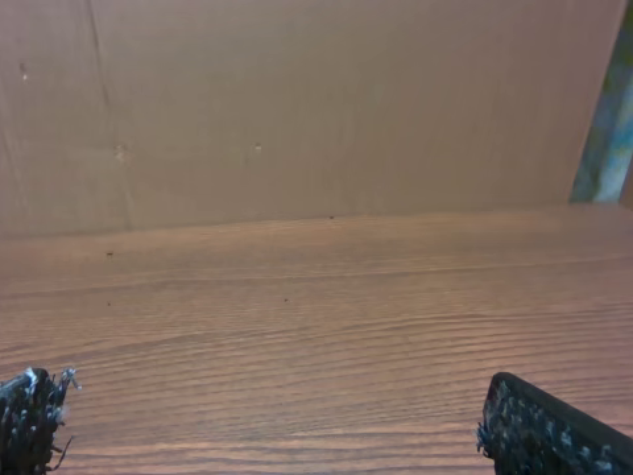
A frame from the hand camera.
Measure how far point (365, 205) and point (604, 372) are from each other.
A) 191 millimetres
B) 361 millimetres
B
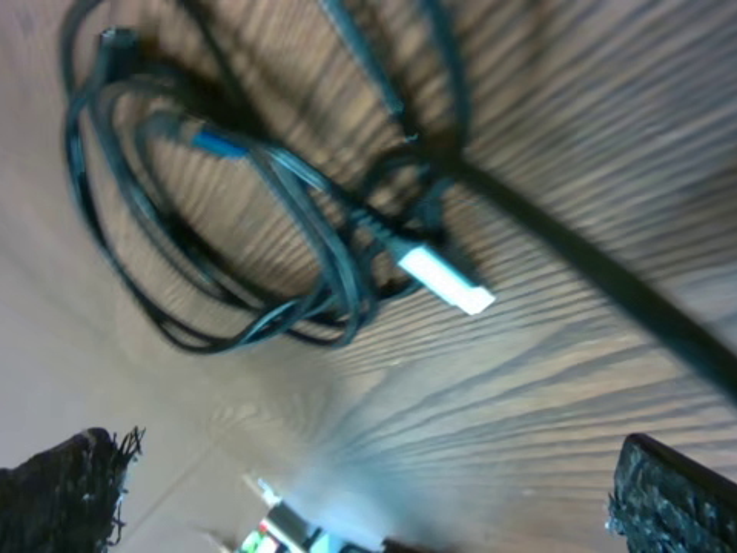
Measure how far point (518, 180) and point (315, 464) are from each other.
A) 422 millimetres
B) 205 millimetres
A
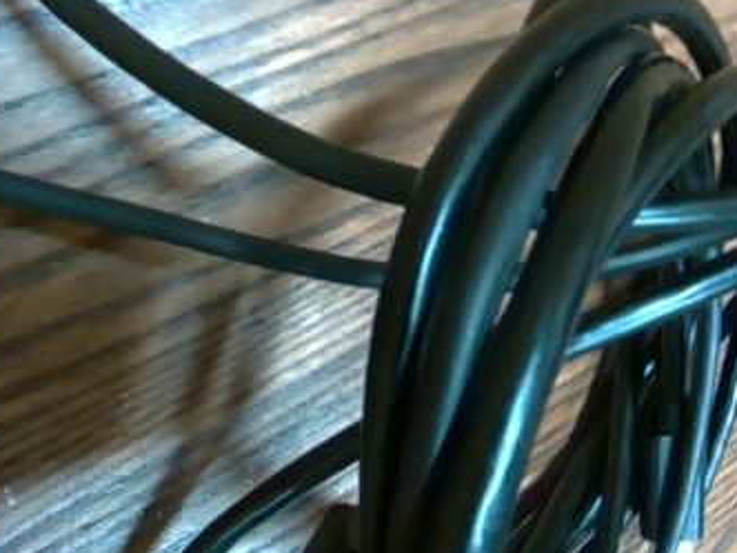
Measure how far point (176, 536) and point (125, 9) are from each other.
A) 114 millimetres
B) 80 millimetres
B
